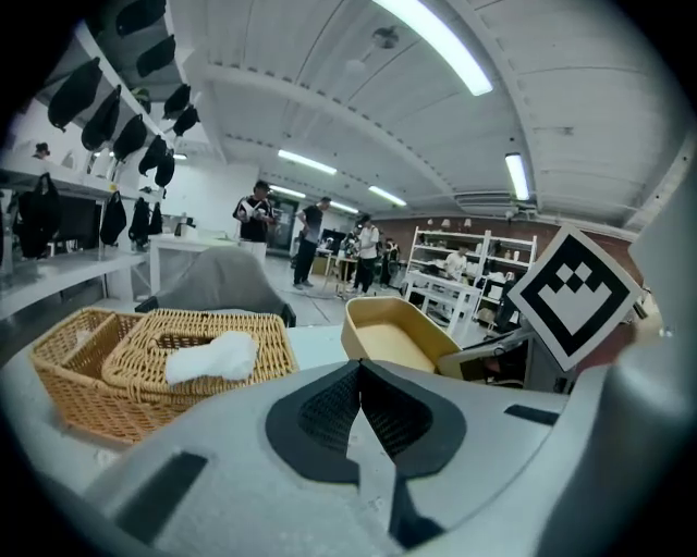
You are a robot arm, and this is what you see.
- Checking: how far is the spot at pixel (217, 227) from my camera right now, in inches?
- The depth is 143.3 inches.
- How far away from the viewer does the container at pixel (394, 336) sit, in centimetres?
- I'd say 22.0 centimetres.
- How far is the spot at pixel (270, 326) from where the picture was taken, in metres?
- I'd say 0.198 metres.
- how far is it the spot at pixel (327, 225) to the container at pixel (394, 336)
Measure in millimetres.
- About 6083 millimetres.
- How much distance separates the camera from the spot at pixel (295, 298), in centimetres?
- Its depth is about 235.1 centimetres.
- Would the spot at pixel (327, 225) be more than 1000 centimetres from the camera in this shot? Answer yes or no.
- no
